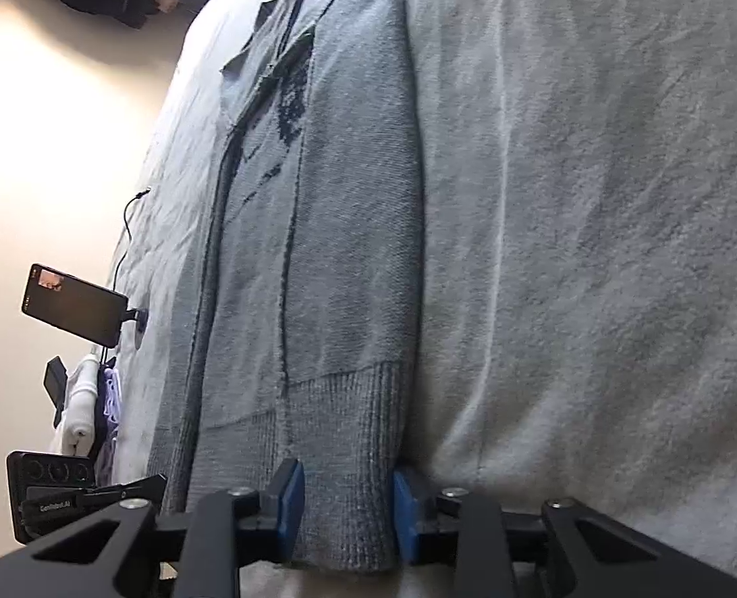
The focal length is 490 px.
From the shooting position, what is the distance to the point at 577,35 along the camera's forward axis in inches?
5.14

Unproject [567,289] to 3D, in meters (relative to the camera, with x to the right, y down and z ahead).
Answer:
(0.049, -0.003, 0.115)

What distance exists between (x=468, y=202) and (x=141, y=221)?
3.233 ft

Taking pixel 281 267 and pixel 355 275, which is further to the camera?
pixel 281 267

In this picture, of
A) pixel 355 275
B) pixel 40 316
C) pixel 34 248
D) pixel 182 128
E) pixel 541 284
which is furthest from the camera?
pixel 34 248

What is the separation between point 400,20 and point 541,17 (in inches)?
3.91

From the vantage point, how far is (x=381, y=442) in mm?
149

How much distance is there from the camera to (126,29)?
212.6 centimetres

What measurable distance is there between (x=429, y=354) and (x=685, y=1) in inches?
5.37

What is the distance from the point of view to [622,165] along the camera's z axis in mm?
109

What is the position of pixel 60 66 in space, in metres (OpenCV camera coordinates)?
(-1.462, -1.193, 1.857)

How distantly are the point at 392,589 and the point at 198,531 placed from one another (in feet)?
0.235

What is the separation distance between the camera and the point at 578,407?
0.103 m

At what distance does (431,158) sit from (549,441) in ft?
0.379

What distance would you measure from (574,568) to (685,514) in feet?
0.110

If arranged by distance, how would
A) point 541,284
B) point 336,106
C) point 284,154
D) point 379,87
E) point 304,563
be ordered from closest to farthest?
point 541,284, point 304,563, point 379,87, point 336,106, point 284,154

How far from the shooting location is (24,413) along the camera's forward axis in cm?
138.9

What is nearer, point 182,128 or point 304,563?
point 304,563

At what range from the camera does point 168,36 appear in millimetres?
2273

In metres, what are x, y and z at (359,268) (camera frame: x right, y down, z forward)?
(-0.003, -0.012, 0.188)

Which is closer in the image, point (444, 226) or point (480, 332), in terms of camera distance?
point (480, 332)

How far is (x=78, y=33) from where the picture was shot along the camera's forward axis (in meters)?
1.949

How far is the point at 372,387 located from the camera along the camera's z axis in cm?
16.1
